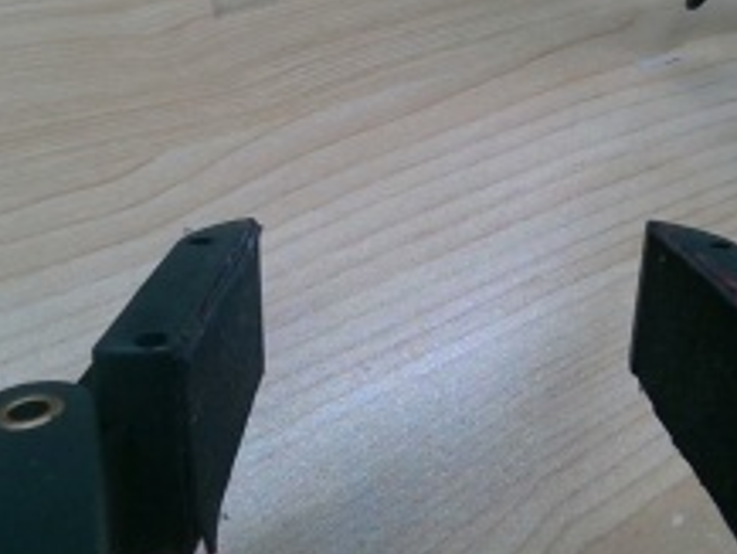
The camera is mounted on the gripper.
Operator: distance from camera to the spot at 127,378?
Robot: The spot at 127,378 sits 2.7 inches from the camera.
Operator: Compute the depth of the spot at 86,158 in camera coordinates.
Robot: The picture puts the spot at 86,158 at a depth of 6.7 inches.
Operator: What distance is the spot at 704,90 from the camera at?
Robot: The camera depth at the spot at 704,90 is 8.3 inches.
Operator: depth from camera for the spot at 49,290
Robot: The depth of the spot at 49,290 is 5.8 inches.
